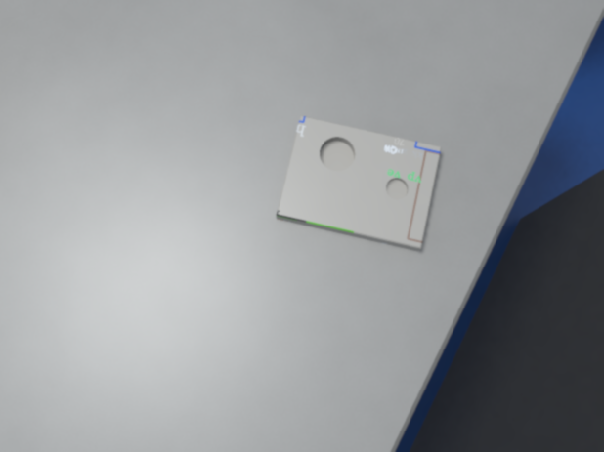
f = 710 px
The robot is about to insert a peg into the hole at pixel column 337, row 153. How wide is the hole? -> Roughly 16 millimetres.
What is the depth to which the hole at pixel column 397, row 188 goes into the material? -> Roughly 4 millimetres.
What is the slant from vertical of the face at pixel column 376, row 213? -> Roughly 90 degrees.
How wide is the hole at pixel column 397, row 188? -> Roughly 10 millimetres.
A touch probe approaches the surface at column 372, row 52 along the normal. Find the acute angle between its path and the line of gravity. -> Roughly 0 degrees.
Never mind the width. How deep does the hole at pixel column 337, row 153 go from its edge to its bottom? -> Roughly 6 millimetres.
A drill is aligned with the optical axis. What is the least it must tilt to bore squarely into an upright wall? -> Roughly 80 degrees.
